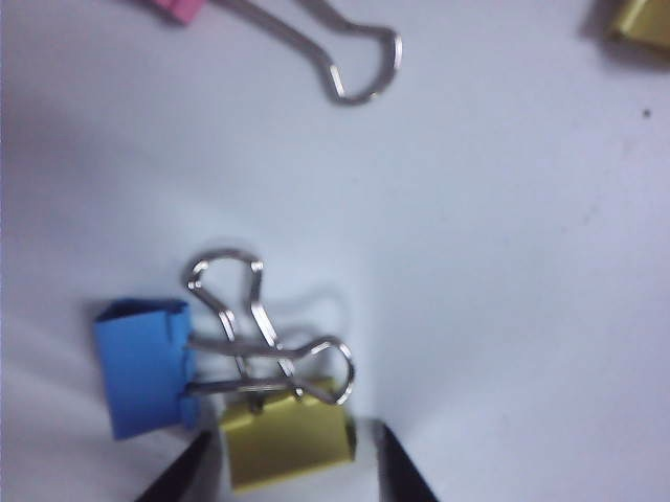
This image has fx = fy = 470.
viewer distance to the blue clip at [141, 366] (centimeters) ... 9
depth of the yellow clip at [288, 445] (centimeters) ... 9
